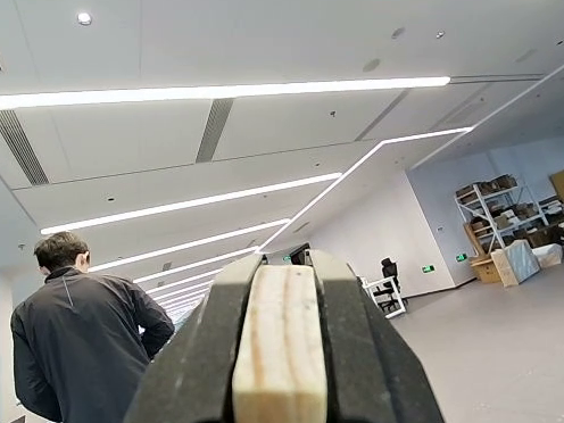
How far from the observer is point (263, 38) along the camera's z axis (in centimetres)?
229.8

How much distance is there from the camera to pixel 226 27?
212.5cm

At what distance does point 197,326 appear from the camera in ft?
0.22

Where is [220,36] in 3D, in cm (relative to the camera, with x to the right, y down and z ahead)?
(-37.0, -102.9, 216.3)

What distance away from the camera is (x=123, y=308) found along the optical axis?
1261mm

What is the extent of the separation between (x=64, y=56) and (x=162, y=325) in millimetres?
1537

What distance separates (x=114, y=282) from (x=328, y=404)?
144.1 centimetres

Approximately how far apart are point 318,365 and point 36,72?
241.1 centimetres

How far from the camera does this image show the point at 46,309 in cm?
115.0

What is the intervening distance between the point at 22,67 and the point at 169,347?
7.800 ft

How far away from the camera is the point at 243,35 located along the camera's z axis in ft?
7.29

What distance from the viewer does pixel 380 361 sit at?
0.196 feet

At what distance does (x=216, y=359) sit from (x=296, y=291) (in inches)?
0.92

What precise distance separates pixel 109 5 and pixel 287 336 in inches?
83.86

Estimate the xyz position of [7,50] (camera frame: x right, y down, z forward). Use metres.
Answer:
(-1.348, -0.784, 1.755)

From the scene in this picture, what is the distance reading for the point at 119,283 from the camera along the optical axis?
132.8 centimetres

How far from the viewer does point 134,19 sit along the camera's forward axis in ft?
6.11

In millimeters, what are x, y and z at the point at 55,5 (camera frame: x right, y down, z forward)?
(-1035, -933, 1653)
